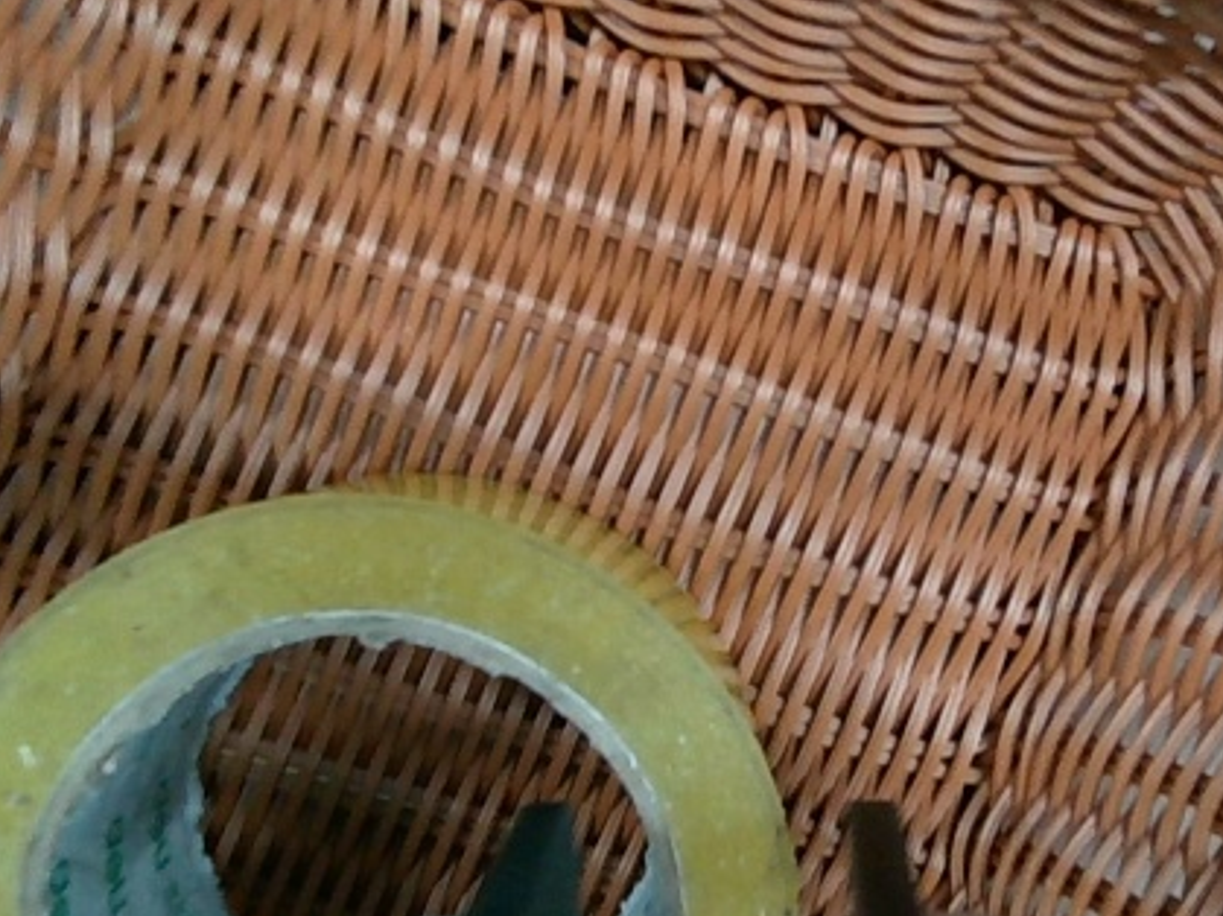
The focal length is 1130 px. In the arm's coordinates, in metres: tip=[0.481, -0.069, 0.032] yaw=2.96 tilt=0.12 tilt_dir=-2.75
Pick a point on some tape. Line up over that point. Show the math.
Tape: at (48, 888)
Spot straight below the gripper: (709, 864)
Error right in the picture: about -0.084 m
Error up in the picture: about 0.007 m (as if seen from straight overhead; perspective puts the point's pixel below the landing spot)
Picture right, in the arm's axes = (cos(yaw), sin(yaw)) = (cos(2.96), sin(2.96)) = (-0.984, 0.181)
Picture up, in the arm's axes = (-sin(yaw), cos(yaw)) = (-0.181, -0.984)
Move = error right * picture right + error up * picture up = -0.084 * (-0.984, 0.181) + 0.007 * (-0.181, -0.984) = (0.081, -0.022) m
Goal = tip + move = (0.481, -0.069) + (0.081, -0.022) = (0.562, -0.091) m
Distance to move = sqrt(0.081^2 + (-0.022)^2) = 0.084 m
Lined up already (within 0.02 m)? 0.084 >= 0.02, so no
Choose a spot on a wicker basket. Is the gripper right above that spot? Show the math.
Wicker basket: at (1052, 258)
Spot straight below the gripper: (709, 864)
Error right in the picture: about 0.062 m
Error up in the picture: about 0.091 m
Picture right, in the arm's axes = (cos(yaw), sin(yaw)) = (cos(2.96), sin(2.96)) = (-0.984, 0.181)
Picture up, in the arm's axes = (-sin(yaw), cos(yaw)) = (-0.181, -0.984)
Move = error right * picture right + error up * picture up = 0.062 * (-0.984, 0.181) + 0.091 * (-0.181, -0.984) = (-0.077, -0.078) m
Goal = tip + move = (0.481, -0.069) + (-0.077, -0.078) = (0.404, -0.147) m
Distance to move = sqrt((-0.077)^2 + (-0.078)^2) = 0.110 m
Lined up (within 0.02 m)? 0.110 >= 0.02, so no
